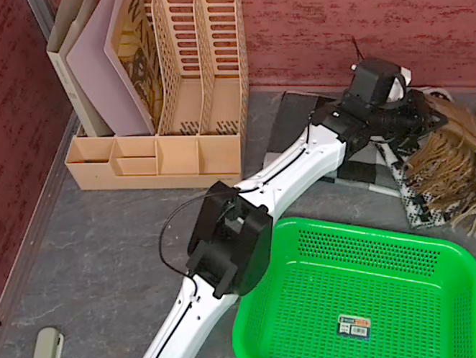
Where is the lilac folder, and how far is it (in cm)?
(94, 73), 92.2 cm
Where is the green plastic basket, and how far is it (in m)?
(392, 318), 0.886 m
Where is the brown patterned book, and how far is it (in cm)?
(144, 44), 106.2 cm
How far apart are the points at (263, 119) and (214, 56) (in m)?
0.185
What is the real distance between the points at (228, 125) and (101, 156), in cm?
27.6
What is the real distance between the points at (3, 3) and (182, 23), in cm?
33.3
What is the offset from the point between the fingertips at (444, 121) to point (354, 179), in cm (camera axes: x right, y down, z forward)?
-15.2, 11.2, 11.2
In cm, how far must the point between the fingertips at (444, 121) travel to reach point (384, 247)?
24.9
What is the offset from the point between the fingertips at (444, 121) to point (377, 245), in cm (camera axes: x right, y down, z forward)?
-12.4, 21.6, -3.9
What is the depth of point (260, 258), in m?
0.647
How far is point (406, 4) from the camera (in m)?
1.087
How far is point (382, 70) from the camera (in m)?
0.782
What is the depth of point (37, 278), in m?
0.941
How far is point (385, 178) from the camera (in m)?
1.047
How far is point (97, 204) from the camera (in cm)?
102.9
